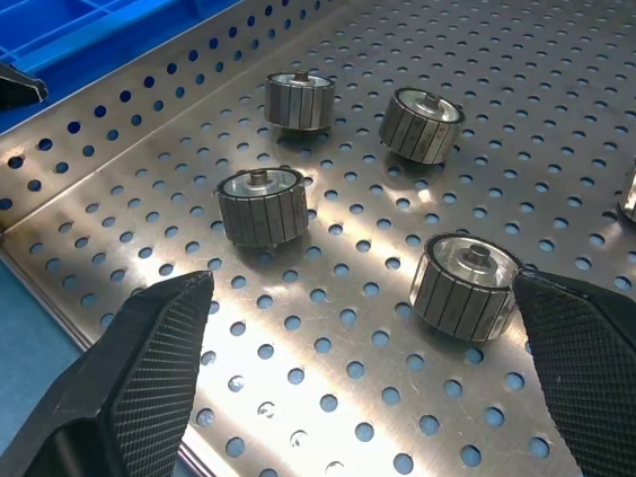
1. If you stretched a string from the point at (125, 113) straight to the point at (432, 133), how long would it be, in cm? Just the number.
16.6
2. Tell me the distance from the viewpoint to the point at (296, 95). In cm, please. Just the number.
23.1
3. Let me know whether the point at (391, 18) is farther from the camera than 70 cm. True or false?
False
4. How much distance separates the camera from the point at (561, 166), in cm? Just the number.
23.3
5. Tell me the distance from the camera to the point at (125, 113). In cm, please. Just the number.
24.3
